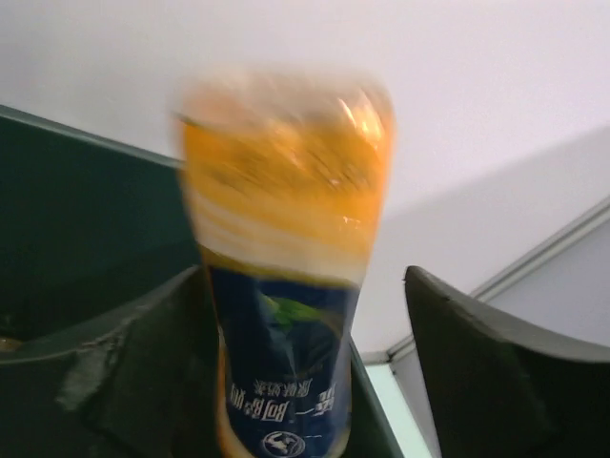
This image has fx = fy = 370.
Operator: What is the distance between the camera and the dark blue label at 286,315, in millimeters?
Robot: It's about 116mm away.
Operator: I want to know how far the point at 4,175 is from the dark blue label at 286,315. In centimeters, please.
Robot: 22.9cm
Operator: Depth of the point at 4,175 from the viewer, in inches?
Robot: The depth is 9.2in.
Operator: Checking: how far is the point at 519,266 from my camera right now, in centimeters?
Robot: The depth is 75.3cm.
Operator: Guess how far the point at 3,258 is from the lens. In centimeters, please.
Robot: Somewhere near 28.0cm.
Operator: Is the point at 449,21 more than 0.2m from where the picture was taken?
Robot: yes
